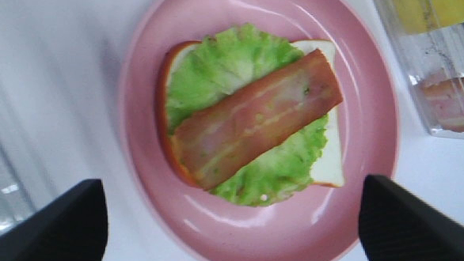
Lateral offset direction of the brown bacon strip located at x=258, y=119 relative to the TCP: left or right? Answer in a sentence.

The lateral correction needed for the brown bacon strip located at x=258, y=119 is to the right.

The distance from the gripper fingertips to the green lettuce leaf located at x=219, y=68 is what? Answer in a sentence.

Measured from the fingertips, the green lettuce leaf located at x=219, y=68 is 13.8 cm away.

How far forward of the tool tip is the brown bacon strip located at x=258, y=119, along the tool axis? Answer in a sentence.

To be level with the brown bacon strip located at x=258, y=119, the gripper must still advance 12.6 cm.

